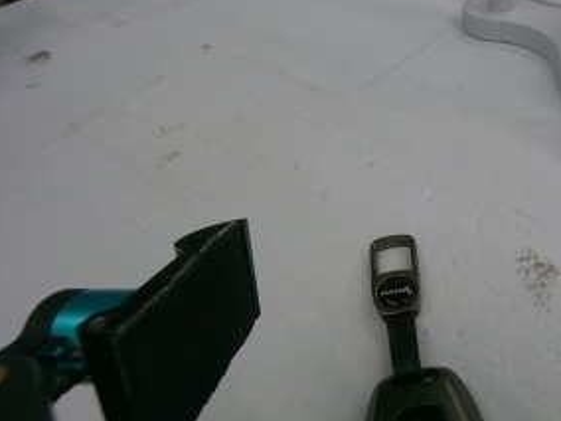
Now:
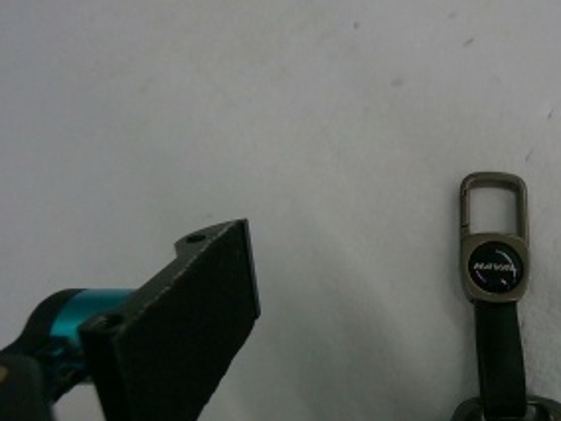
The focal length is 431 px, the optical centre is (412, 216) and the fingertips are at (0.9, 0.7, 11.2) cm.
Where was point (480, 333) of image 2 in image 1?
[391, 337]
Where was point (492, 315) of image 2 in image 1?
[397, 322]
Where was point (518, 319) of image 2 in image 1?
[419, 326]
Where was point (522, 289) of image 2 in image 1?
[416, 302]
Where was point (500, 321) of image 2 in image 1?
[403, 324]
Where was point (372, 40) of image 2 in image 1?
[306, 174]
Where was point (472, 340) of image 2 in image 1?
[386, 345]
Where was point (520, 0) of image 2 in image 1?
[404, 134]
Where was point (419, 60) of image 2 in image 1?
[339, 180]
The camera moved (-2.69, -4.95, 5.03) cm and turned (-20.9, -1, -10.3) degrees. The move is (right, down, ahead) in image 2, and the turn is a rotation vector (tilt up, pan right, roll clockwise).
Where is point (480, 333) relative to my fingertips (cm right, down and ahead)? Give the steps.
Match in image 1: (391, 337)
Lens distortion: small
Corrected for the turn = (391, 337) rotated by (20.9, 1, 10.3) degrees = (392, 173)
Disparity in y = 173 - 333 = -160 px
Pixels from centre = 173 - 216 = -43 px
Depth = (focal length * move down - pixels from centre * move ahead) / disparity = (431 * (-4.95) - (-43) * 5.03) / (-160) = (-2133.45 - (-216.29)) / (-160) = -1917.16 / (-160) = 12.0 cm
Right of the camera = (x - centre x) * depth / focal length = (480 - 412) * 12.0 / 431 = 1.9 cm
Down from the camera = (y - centre y) * depth / focal length = (333 - 216) * 12.0 / 431 = 3.3 cm
From the fingertips = (right, down, depth) - fingertips = (1.9, 3.3, 12.0) - (0.9, 0.7, 11.2) = (1.0, 2.6, 0.8) cm
If I closed now, would that point be between the fingertips? no
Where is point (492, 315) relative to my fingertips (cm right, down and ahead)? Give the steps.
Match in image 1: (397, 322)
Lens distortion: small
Corrected for the turn = (397, 322) rotated by (20.9, 1, 10.3) degrees = (401, 160)
Disparity in y = 160 - 315 = -155 px
Pixels from centre = 160 - 216 = -56 px
Depth = (focal length * move down - pixels from centre * move ahead) / disparity = (431 * (-4.95) - (-56) * 5.03) / (-155) = (-2133.45 - (-281.68)) / (-155) = -1851.77 / (-155) = 11.9 cm
Right of the camera = (x - centre x) * depth / focal length = (492 - 412) * 11.9 / 431 = 2.2 cm
Down from the camera = (y - centre y) * depth / focal length = (315 - 216) * 11.9 / 431 = 2.7 cm
From the fingertips = (right, down, depth) - fingertips = (2.2, 2.7, 11.9) - (0.9, 0.7, 11.2) = (1.3, 2.0, 0.7) cm
If I closed now, would that point be between the fingertips? no
